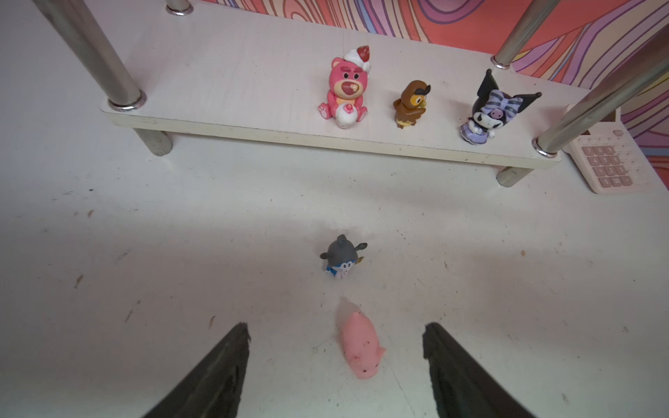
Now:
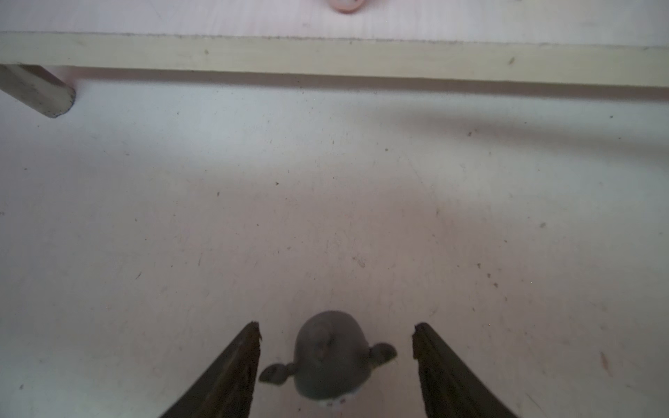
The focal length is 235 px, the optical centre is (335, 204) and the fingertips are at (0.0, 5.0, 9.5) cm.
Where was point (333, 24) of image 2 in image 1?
[338, 132]
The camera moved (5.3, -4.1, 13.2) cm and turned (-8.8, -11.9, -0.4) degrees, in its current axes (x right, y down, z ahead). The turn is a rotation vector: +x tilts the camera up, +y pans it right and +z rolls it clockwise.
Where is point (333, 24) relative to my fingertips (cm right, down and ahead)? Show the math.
In image 1: (338, 132)
Lens distortion: small
With the camera's turn undone = (338, 132) rotated by (8.8, 11.9, 0.4) degrees = (390, 88)
Disparity in y = 88 - 24 = 64 px
Pixels from centre = 88 - 204 = -116 px
Depth = (focal length * move down - pixels from centre * move ahead) / disparity = (235 * (-4.1) - (-116) * 13.2) / 64 = (-963.5 - (-1531.2)) / 64 = 567.7 / 64 = 8.9 cm
Right of the camera: about -0.1 cm
Down from the camera: about -6.4 cm
From the fingertips = (right, down, depth) - fingertips = (-0.1, -6.4, 8.9) - (0.0, 5.0, 9.5) = (-0.1, -11.4, -0.6) cm
Is that point where the fingertips would close? no
